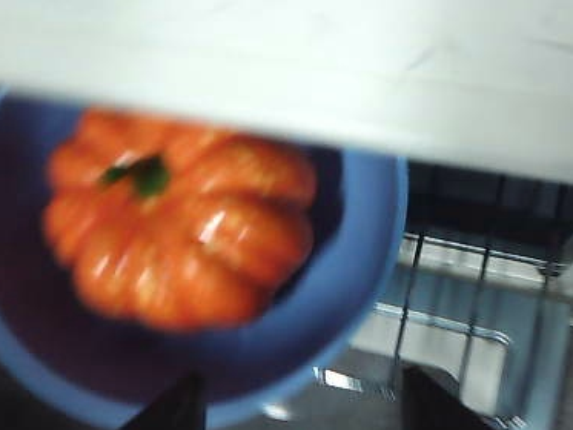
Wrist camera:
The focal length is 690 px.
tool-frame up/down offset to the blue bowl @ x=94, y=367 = Down 41 millimetres
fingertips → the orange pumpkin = 81 millimetres
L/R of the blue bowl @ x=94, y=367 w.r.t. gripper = Left
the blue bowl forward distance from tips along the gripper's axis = 73 millimetres
